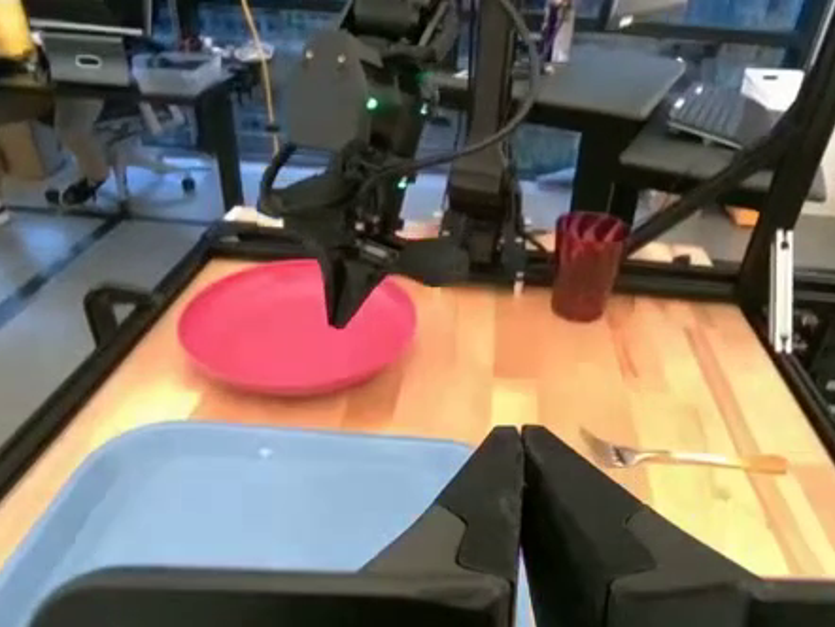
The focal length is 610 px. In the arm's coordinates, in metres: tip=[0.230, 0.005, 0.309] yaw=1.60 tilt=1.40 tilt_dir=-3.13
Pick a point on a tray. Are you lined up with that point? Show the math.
Tray: pixel (195, 493)
Going straight down, the gripper lands: below the picture
Offset right in the picture ≈ -0.196 m
Offset up in the picture ≈ 0.275 m
Picture right, in the arm's axes = (cos(yaw), sin(yaw)) = (cos(1.60), sin(1.60)) = (-0.029, 1.000)
Picture up, in the arm's axes = (-sin(yaw), cos(yaw)) = (-1.000, -0.029)
Move = offset right × picture right + offset up × picture up = -0.196 × (-0.029, 1.000) + 0.275 × (-1.000, -0.029) = (-0.269, -0.204) m
New position = tip + move = (0.230, 0.005) + (-0.269, -0.204) = (-0.039, -0.199) m
Length of the move = √((-0.269)² + (-0.204)²) = 0.338 m
Lined up (within 0.02 m)? 0.338 ≥ 0.02, so no
